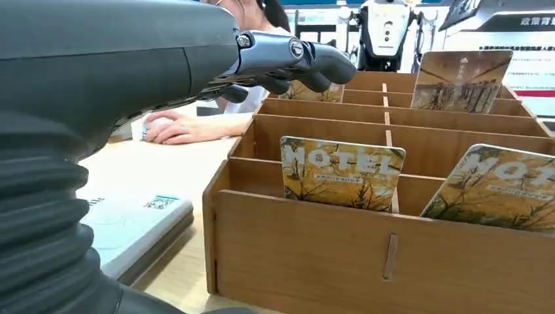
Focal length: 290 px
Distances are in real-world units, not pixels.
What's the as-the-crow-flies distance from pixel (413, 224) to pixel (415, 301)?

1.6 inches

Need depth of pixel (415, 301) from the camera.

5.3 inches

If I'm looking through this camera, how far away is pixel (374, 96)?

8.6 inches

